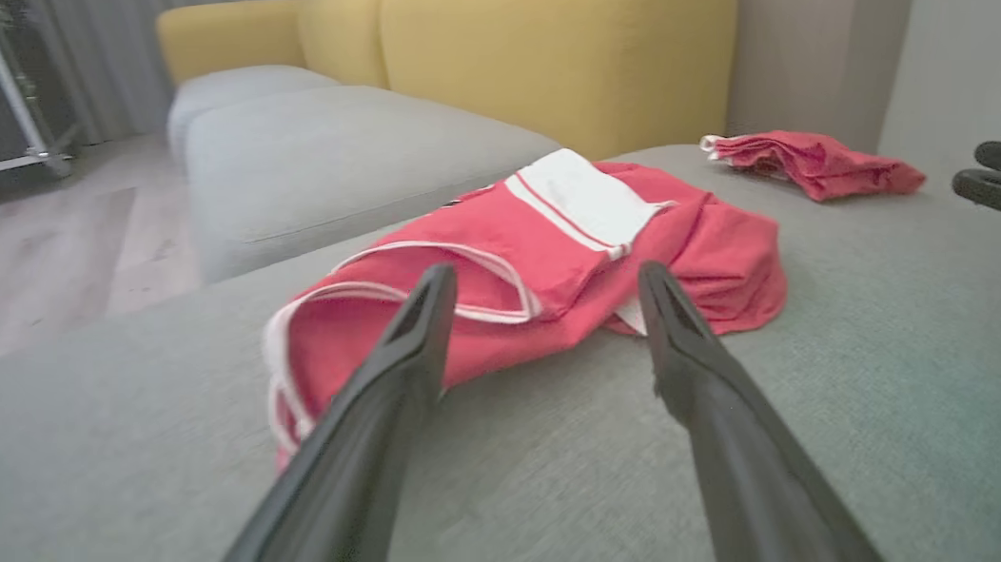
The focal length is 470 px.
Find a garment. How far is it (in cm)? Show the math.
Pixel: (834, 170)
Opposite edges: (803, 189), (821, 135)
Size in the image = √((821 − 803)² + (189 − 135)²) = 57 px
Physical size ≈ 5.0 cm
Distance = focal length × physical size / size in the image = 470 × 5.0 / 57 = 41.2 cm
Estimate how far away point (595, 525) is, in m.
0.174
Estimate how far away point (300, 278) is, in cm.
34.7
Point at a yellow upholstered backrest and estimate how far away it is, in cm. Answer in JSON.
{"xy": [339, 13], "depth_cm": 173.8}
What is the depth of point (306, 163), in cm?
67.3
